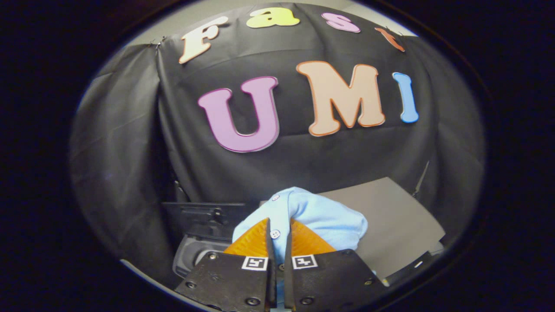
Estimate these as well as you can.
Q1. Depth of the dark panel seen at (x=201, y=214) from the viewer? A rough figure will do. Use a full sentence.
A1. The camera sees the dark panel seen at (x=201, y=214) at a depth of 33 cm.

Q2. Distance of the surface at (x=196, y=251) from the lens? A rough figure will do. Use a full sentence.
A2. Measured from the camera, the surface at (x=196, y=251) is 36 cm away.

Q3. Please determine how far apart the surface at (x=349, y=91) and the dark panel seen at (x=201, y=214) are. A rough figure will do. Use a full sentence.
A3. As the crow flies, the surface at (x=349, y=91) to the dark panel seen at (x=201, y=214) is 63 cm.

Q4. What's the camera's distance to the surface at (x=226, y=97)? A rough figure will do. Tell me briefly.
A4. The camera depth at the surface at (x=226, y=97) is 39 cm.

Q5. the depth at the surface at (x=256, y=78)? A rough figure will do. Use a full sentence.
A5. The z-distance from the camera to the surface at (x=256, y=78) is 36 cm.

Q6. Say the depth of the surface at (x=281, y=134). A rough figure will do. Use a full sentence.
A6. Along the camera's viewing axis, the surface at (x=281, y=134) is 46 cm out.

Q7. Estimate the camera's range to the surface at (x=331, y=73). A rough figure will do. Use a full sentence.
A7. Looking through the camera, the surface at (x=331, y=73) is about 34 cm away.

